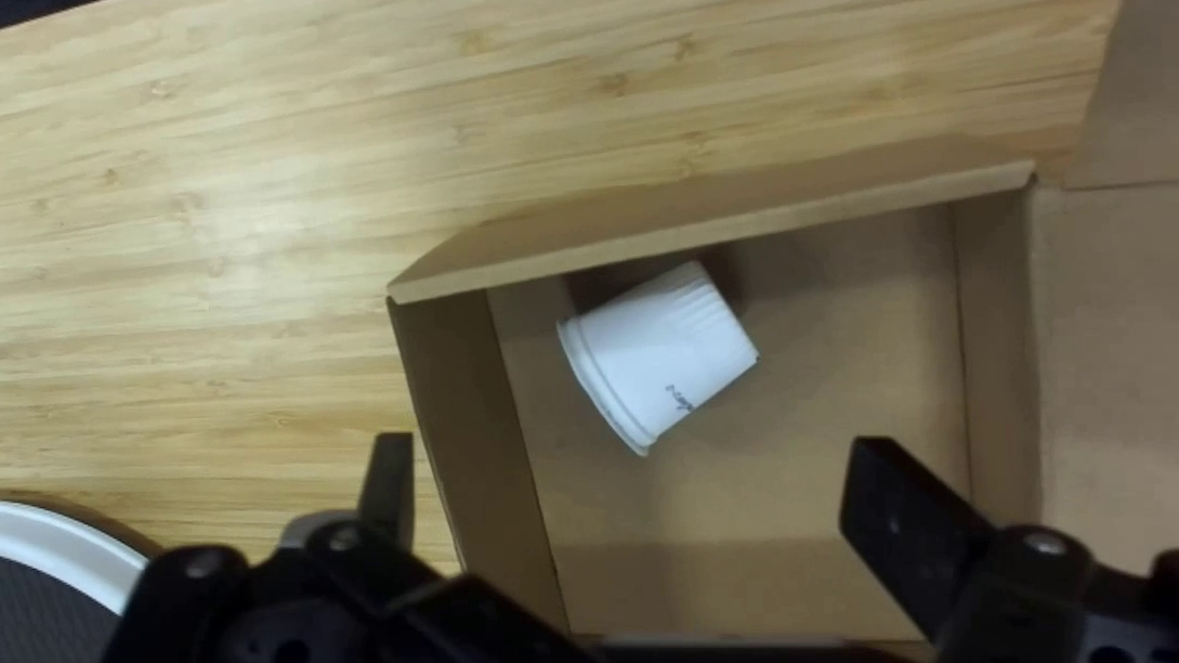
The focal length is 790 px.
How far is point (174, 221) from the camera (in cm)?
31.1
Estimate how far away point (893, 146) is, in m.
0.216
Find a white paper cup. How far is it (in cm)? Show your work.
Position in the image: (656, 349)
Endpoints: (590, 396), (728, 306)
Span in the image = √((728 − 590)² + (396 − 306)²) = 165 px
Physical span ≈ 4.6 cm
Distance = focal length × physical span ÷ span in the image = 790 × 4.6 ÷ 165 = 22.0 cm
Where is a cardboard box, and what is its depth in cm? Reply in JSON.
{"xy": [892, 276], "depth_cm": 24.0}
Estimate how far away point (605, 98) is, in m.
0.245
